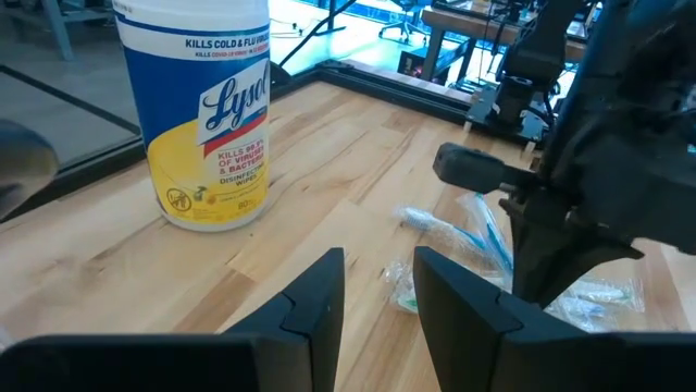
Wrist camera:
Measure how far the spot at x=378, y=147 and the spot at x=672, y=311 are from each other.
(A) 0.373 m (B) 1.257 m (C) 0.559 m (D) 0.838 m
A
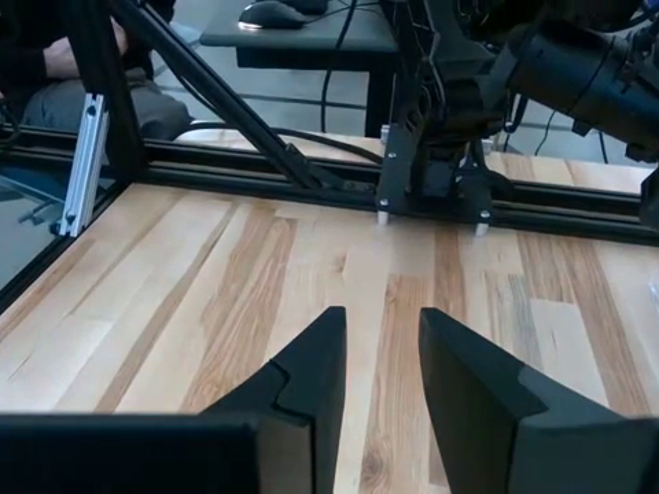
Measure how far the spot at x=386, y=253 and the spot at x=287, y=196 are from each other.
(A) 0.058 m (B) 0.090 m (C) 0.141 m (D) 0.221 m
C
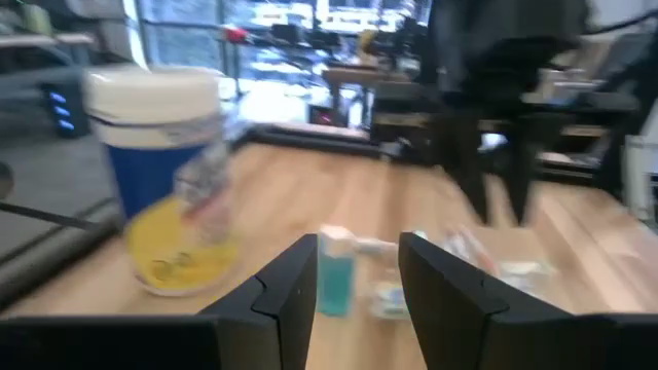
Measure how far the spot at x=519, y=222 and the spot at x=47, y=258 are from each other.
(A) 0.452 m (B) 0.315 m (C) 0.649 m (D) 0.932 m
A
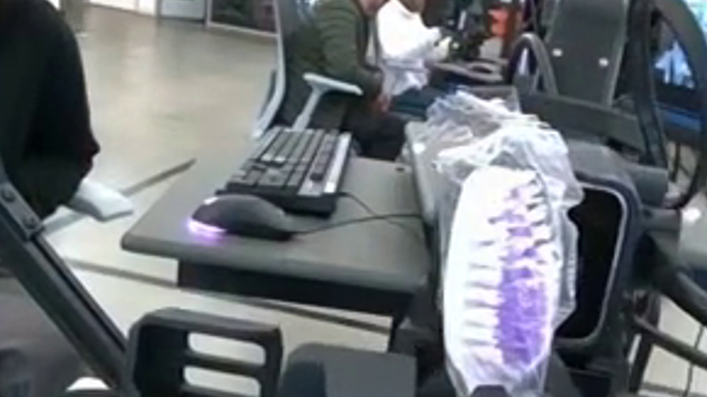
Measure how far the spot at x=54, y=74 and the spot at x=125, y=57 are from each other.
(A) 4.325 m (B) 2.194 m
A
